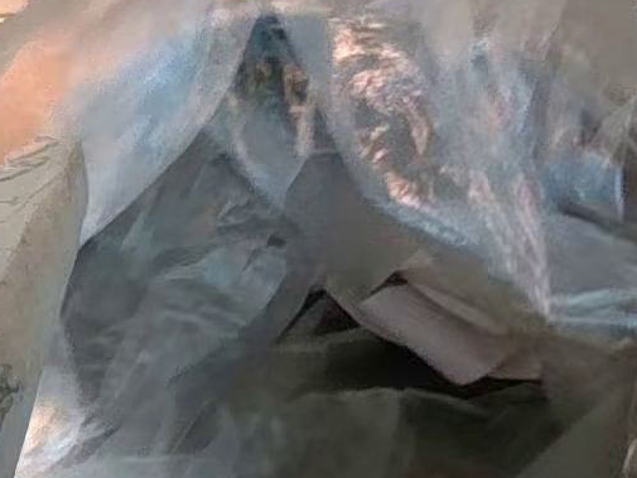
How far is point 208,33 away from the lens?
0.502 feet

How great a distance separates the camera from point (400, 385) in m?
0.331

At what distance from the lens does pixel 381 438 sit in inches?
11.54

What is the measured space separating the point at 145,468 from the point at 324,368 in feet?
0.328

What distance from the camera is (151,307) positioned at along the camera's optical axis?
0.238 metres

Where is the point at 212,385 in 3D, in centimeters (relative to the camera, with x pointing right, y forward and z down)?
(-3.3, 25.3, 4.5)

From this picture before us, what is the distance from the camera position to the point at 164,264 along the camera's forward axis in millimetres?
241

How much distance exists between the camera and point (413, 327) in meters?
0.346

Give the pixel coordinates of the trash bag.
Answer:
(341,140)

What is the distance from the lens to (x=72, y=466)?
0.220 meters

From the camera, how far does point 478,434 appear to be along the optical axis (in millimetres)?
331

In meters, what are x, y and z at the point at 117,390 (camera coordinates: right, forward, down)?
(-0.057, 0.233, 0.043)
